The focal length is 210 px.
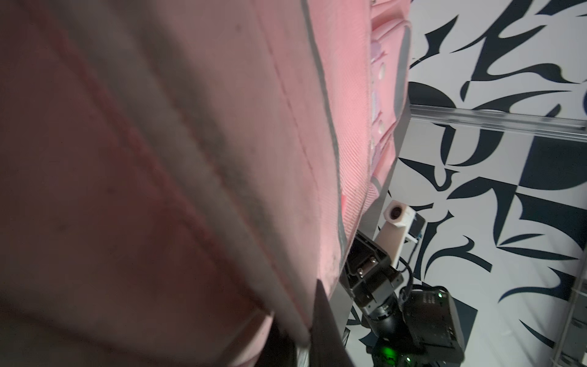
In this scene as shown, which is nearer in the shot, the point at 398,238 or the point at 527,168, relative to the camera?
the point at 398,238

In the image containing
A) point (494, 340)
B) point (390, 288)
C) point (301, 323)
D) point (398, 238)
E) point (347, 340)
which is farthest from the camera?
point (347, 340)

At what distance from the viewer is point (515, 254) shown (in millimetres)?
520

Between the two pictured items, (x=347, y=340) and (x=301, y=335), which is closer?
(x=301, y=335)

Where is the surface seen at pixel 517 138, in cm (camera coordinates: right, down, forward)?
(58.6, -9.5, 55.5)

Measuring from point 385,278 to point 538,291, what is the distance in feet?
1.80

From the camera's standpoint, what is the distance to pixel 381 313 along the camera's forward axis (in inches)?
9.97

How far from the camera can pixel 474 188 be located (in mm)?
585

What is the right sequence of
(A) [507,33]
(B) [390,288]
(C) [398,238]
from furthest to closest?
(A) [507,33] → (C) [398,238] → (B) [390,288]

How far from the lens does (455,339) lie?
0.784 feet

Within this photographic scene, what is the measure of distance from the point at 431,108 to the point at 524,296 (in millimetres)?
513

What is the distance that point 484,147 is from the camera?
0.59m

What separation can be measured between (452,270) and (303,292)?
0.70 m

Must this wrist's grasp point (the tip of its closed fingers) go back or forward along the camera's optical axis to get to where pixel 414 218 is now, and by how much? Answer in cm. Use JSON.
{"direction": "forward", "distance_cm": 18.9}

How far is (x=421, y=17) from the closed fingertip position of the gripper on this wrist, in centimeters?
47.9

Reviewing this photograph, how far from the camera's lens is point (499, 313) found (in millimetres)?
519

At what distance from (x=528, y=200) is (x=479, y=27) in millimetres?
436

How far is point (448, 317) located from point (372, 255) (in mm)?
108

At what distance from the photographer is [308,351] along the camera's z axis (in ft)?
0.21

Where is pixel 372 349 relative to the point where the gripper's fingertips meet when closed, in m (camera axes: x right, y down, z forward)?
(0.103, 0.178, 0.197)

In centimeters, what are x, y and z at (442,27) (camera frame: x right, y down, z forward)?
(26.4, -25.8, 38.2)

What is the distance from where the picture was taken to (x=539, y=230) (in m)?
0.51

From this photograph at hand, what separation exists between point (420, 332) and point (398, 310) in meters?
0.03

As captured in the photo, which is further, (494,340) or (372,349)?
(494,340)

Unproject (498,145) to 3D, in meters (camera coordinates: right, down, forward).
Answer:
(0.551, -0.080, 0.572)

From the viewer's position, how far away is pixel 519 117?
54.1 centimetres

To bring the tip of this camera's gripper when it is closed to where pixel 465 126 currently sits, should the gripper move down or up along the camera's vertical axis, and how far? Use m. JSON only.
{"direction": "up", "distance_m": 0.191}
